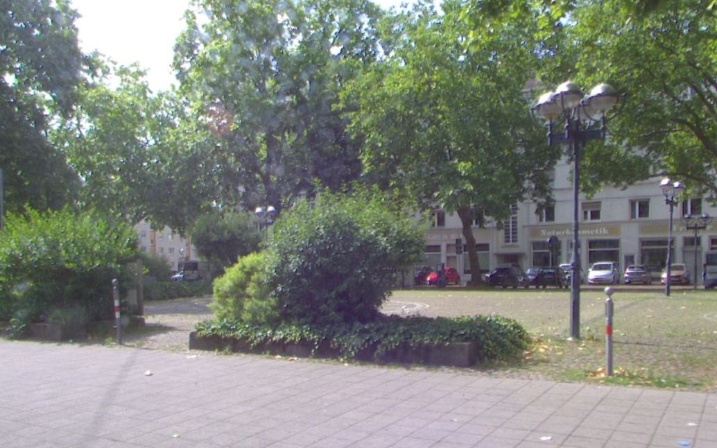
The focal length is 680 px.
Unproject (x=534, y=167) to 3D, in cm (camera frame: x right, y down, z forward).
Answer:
(1016, -311, 4031)

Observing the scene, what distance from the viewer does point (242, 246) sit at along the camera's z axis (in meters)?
32.5

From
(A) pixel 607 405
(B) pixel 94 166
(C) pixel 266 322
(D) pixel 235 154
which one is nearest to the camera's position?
(A) pixel 607 405

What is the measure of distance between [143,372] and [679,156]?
126 feet

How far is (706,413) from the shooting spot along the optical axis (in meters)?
6.23

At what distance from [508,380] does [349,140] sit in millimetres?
40509

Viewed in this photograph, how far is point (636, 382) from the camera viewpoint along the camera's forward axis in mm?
7517

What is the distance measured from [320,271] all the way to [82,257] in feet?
19.3

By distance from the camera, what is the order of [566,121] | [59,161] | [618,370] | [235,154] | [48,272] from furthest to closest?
[235,154], [59,161], [48,272], [566,121], [618,370]

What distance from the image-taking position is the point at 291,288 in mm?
10127

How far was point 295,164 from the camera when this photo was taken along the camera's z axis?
44.8 metres

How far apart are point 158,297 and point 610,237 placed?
43.4m

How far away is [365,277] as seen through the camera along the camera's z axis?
9.64 meters

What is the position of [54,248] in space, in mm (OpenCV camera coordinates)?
(-6057, 468, 13331)

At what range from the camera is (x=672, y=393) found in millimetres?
7058

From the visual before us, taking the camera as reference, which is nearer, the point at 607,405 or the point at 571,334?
the point at 607,405

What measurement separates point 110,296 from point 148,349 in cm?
313

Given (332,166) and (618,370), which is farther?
(332,166)

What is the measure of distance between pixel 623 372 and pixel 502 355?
159 centimetres

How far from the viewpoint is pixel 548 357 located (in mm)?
9287

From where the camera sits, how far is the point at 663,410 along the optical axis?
6.42m

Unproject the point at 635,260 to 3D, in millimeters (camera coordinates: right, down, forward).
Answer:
(22810, 2969, 57048)

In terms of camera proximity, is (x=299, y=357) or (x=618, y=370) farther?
(x=299, y=357)
